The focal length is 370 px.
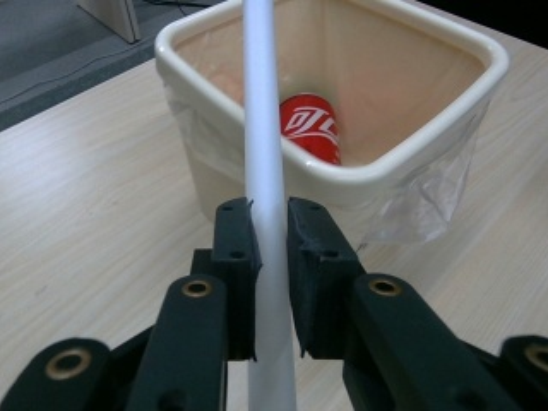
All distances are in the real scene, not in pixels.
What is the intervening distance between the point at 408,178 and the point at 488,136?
261 mm

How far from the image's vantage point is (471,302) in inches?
11.41

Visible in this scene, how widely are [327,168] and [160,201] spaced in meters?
0.21

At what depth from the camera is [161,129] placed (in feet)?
1.26

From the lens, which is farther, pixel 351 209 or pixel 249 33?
pixel 351 209

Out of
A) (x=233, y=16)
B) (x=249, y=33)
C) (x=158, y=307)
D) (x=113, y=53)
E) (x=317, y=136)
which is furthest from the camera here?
(x=113, y=53)

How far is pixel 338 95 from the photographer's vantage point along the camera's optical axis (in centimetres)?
32.4

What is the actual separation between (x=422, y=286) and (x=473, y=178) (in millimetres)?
133

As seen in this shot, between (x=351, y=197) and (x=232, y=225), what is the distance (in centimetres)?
8.6

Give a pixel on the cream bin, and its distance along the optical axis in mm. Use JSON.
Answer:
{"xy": [427, 139], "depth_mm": 175}

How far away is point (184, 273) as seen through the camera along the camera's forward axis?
0.29 metres

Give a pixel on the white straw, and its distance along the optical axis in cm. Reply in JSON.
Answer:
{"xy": [266, 144], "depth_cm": 11.5}

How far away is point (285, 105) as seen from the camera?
1.062 ft

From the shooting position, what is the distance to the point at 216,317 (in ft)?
0.20

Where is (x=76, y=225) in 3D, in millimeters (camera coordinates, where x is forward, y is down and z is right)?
(306, 17, -172)

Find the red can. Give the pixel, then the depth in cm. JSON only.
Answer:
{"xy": [314, 129], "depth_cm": 29.7}

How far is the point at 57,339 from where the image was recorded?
9.79 inches

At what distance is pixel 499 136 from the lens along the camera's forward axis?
0.40 meters

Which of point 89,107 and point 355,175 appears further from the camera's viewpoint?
point 89,107

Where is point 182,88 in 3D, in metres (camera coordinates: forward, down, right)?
(0.195, -0.063, -0.050)
